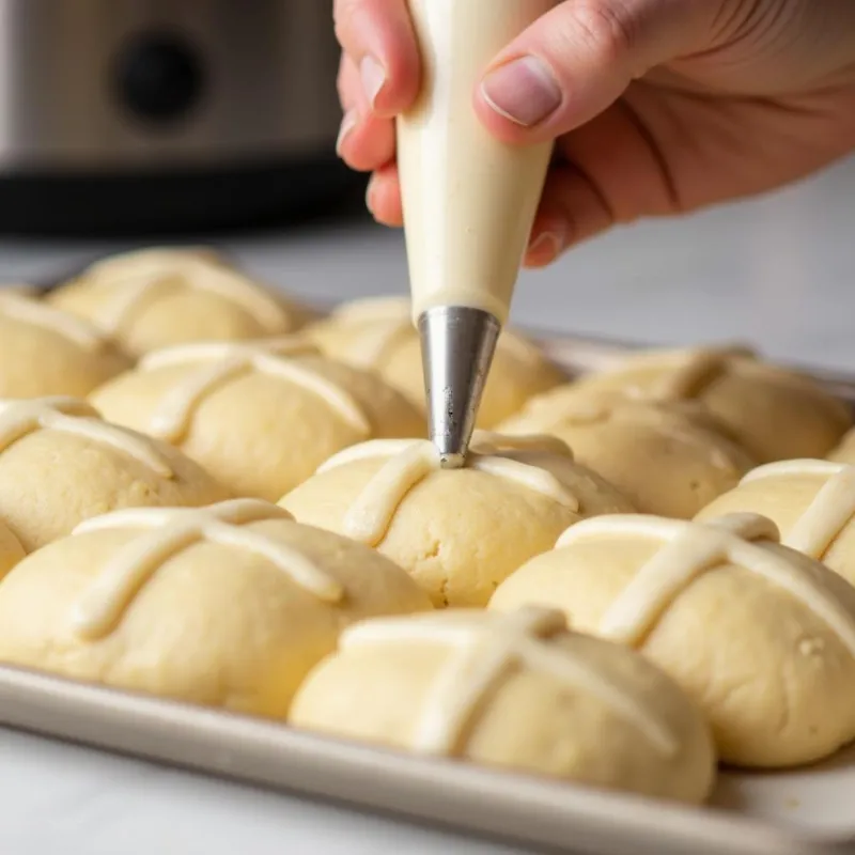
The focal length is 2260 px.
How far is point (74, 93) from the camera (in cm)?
83.2
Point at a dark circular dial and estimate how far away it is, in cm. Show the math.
Pixel: (159, 77)
Endpoints: (136, 36), (184, 118)
Size in the image = sqrt((184 - 136)**2 + (118 - 36)**2) = 95 px
True size ~ 3.5 cm
Depth = focal length * true size / size in the image = 2260 * 3.5 / 95 = 83.3 cm
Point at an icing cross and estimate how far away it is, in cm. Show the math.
Pixel: (494, 665)
Endpoints: (343, 639), (670, 729)
Size in the image = sqrt((670 - 343)**2 + (729 - 639)**2) = 339 px
True size ~ 5.9 cm
Depth = focal length * true size / size in the image = 2260 * 5.9 / 339 = 39.3 cm
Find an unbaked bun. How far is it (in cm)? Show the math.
Pixel: (512, 702)
Endpoints: (320, 667), (711, 741)
Size in the image = sqrt((711 - 320)**2 + (741 - 667)**2) = 398 px
True size ~ 6.9 cm
Depth = focal length * true size / size in the image = 2260 * 6.9 / 398 = 39.2 cm
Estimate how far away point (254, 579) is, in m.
0.424
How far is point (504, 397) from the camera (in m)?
0.606
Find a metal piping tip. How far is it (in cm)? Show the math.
Pixel: (455, 374)
Endpoints: (449, 468), (460, 306)
Size in the image = sqrt((460 - 449)**2 + (468 - 306)**2) = 162 px
True size ~ 3.3 cm
Depth = focal length * true size / size in the image = 2260 * 3.3 / 162 = 46.0 cm
